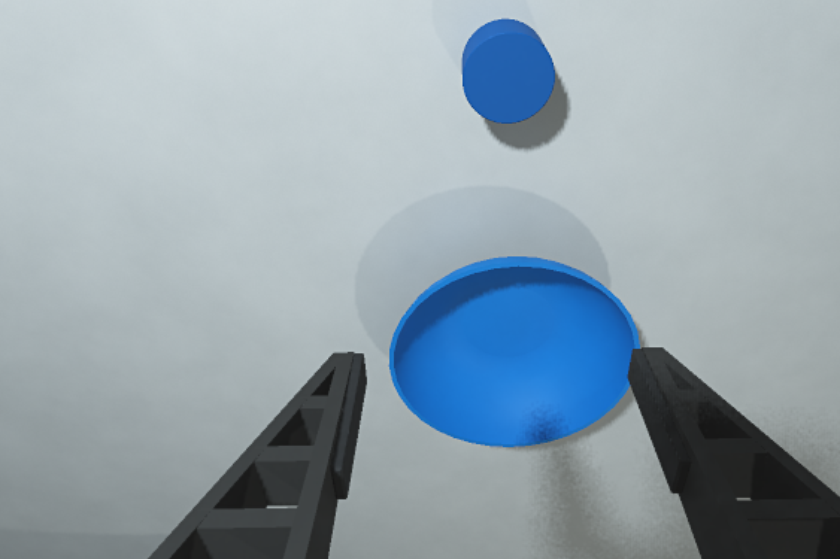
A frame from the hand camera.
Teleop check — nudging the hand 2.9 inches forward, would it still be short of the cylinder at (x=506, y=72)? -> Yes
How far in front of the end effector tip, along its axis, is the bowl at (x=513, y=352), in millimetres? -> Projected onto the approach axis, the distance from the fingertips to the bowl at (x=513, y=352) comes to 198 millimetres.
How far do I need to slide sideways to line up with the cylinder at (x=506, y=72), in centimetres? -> The lateral shift required before the jaws line up with the cylinder at (x=506, y=72) is 1.6 centimetres right.
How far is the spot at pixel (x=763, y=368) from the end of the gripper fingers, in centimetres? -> The Euclidean distance from the gripper fingertips to the spot at pixel (x=763, y=368) is 35.3 centimetres.
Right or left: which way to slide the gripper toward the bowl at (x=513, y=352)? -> Aligning the TCP with the bowl at (x=513, y=352) requires a shift to the right.
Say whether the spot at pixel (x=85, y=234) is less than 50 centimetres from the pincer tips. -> Yes
